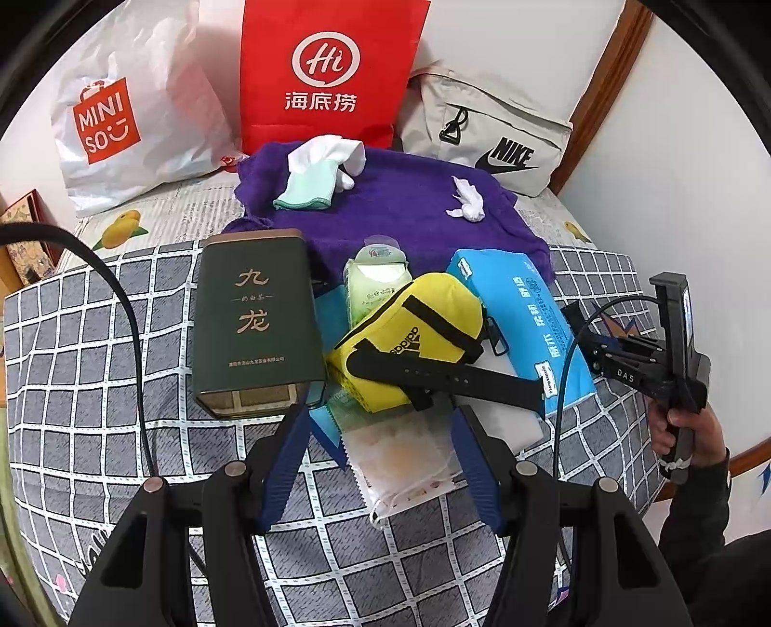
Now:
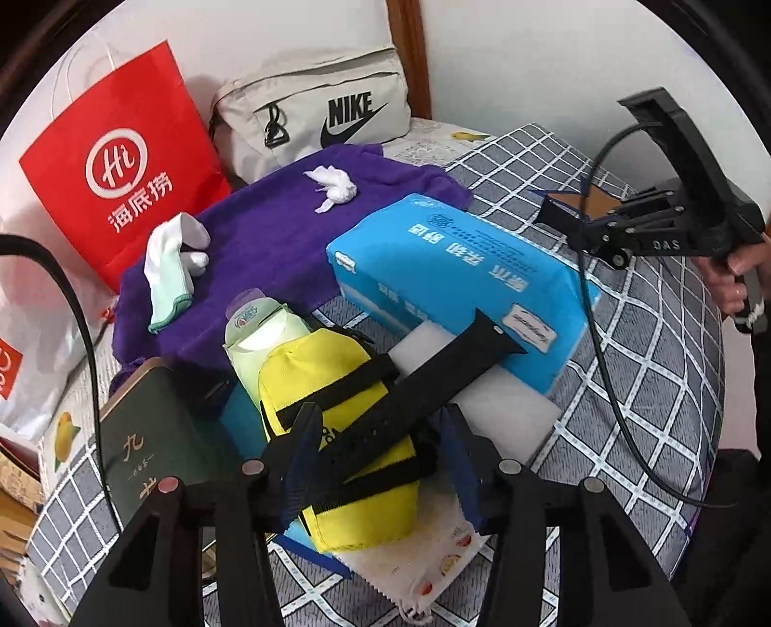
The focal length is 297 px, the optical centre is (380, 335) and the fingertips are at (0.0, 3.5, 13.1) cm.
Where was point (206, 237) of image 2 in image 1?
[360, 170]
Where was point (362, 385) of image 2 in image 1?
[455, 342]
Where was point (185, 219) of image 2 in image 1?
[360, 148]
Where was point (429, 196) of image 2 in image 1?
[532, 262]
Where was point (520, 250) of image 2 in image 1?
[566, 336]
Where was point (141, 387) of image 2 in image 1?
[281, 244]
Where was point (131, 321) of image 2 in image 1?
[263, 186]
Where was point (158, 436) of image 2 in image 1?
[286, 286]
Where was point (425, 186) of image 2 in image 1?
[530, 252]
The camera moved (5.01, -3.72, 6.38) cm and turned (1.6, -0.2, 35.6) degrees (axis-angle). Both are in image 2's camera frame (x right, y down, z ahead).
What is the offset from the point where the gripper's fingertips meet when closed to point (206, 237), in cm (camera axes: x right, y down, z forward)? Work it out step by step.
In image 1: (360, 170)
Lens distortion: too large to triangulate
Estimated depth ≈ 26.1 cm
Right of the camera ≈ -18.3 cm
Down from the camera ≈ -10.3 cm
Offset = (right, down, depth) - fingertips = (-18.3, -10.3, 26.1) - (0.0, 3.5, 13.1) = (-18.3, -13.8, 13.0) cm
If I closed now, would that point be between the fingertips? no
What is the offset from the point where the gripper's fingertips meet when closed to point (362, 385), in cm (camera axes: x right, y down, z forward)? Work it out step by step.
In image 1: (455, 342)
Lens distortion: small
With the camera's turn undone = (455, 342) rotated by (-1.6, 0.2, -35.6) degrees = (449, 304)
Shift in x = 449 - 362 = 87 px
Pixels from centre = 449 - 380 = 69 px
Depth = (focal length · move right - pixels from centre · move ahead) / shift = (297 · 5.01 - 69 · 6.38) / 87 = (1487.97 - 440.22) / 87 = 1047.75 / 87 = 12.0 cm
Right of the camera = (x - centre x) · depth / focal length = (362 - 380) · 12.0 / 297 = -0.7 cm
Down from the camera = (y - centre y) · depth / focal length = (385 - 335) · 12.0 / 297 = 2.0 cm
Offset = (right, down, depth) - fingertips = (-0.7, 2.0, 12.0) - (0.0, 3.5, 13.1) = (-0.7, -1.5, -1.1) cm
If I closed now, would that point be between the fingertips? maybe
